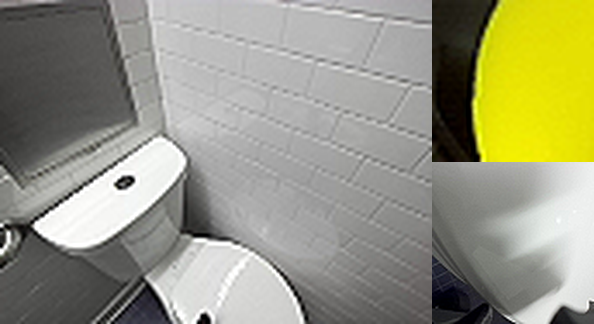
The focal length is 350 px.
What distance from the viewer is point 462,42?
0.271 meters

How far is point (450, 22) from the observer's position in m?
0.276

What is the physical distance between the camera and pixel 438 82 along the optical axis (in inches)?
9.86

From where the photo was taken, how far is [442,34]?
283mm

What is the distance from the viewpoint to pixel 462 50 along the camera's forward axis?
0.882 ft

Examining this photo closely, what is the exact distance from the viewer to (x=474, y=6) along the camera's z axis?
0.865ft

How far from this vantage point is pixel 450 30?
0.277 metres

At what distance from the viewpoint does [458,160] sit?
0.775 feet
